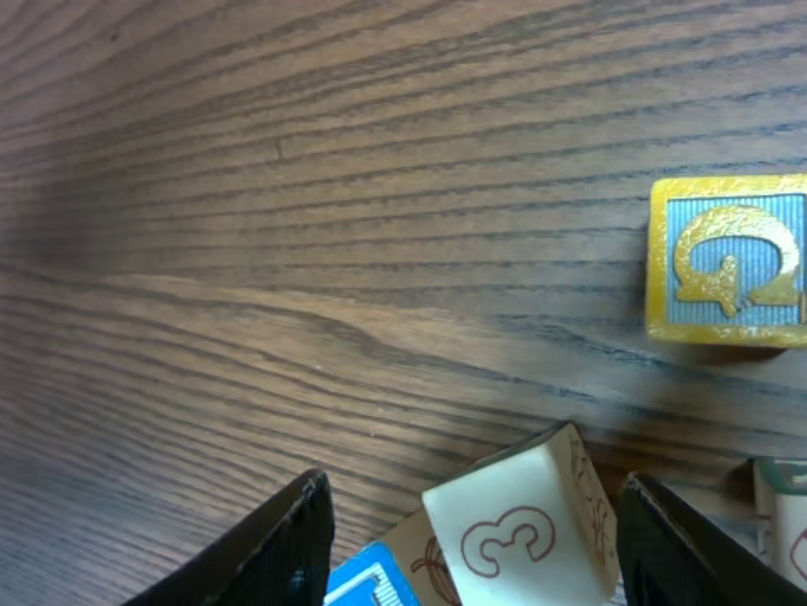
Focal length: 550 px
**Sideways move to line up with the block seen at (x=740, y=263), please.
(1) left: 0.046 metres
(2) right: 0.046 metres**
(2) right: 0.046 metres

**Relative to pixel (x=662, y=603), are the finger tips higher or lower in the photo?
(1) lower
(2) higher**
(2) higher

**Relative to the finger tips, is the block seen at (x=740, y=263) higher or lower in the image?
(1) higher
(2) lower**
(1) higher

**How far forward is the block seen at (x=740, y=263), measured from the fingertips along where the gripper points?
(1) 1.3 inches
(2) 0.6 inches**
(2) 0.6 inches

